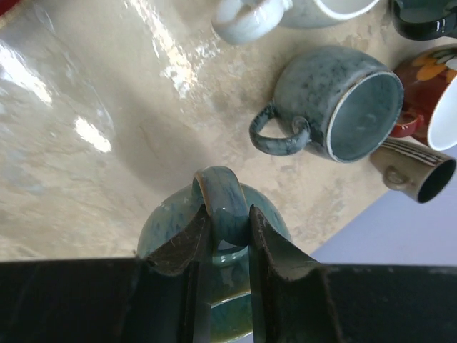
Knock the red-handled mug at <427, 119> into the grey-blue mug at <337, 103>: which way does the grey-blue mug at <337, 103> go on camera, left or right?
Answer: Left
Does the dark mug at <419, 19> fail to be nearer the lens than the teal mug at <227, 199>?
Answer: Yes
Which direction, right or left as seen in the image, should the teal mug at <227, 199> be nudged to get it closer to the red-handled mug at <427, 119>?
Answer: Right
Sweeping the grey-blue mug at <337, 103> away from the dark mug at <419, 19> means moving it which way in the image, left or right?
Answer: Left
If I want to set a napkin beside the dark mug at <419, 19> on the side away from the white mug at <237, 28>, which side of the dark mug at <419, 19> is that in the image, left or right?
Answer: Right
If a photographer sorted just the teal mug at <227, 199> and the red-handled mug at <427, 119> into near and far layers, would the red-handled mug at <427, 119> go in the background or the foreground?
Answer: The background
